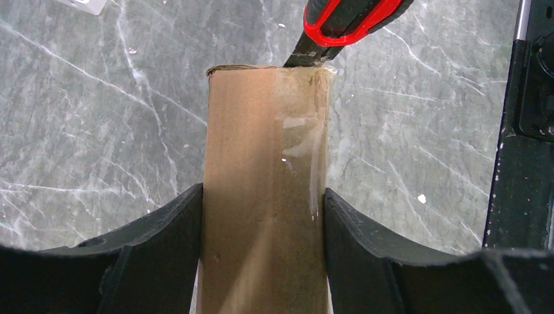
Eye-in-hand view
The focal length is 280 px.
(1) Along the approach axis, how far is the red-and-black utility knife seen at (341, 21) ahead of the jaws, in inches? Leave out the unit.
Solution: 1.3
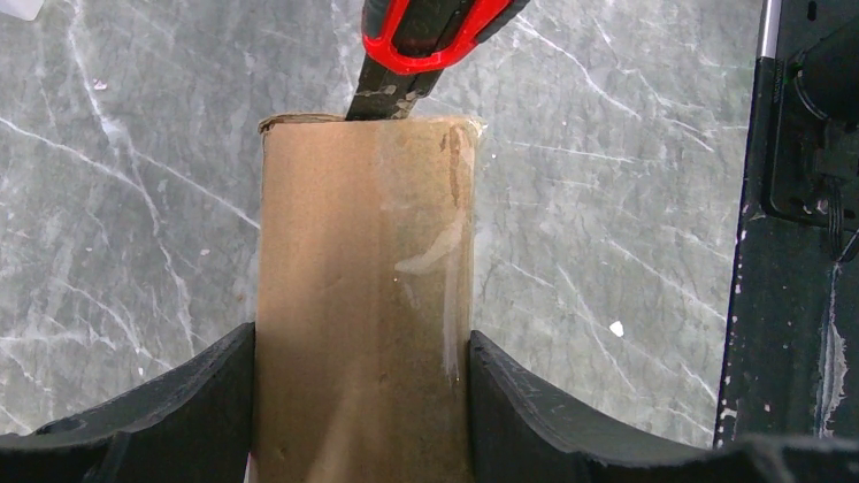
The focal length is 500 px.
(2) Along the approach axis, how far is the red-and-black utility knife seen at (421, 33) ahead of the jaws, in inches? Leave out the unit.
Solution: 1.7
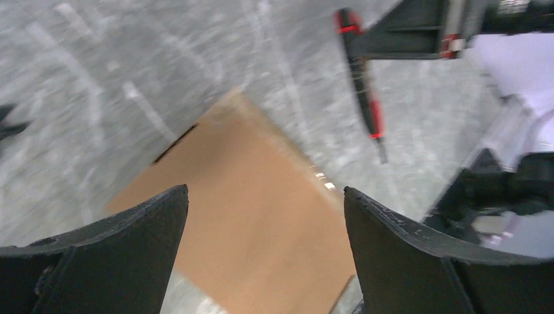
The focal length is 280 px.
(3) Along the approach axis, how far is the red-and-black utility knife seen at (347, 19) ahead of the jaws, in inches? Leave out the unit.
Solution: 7.8
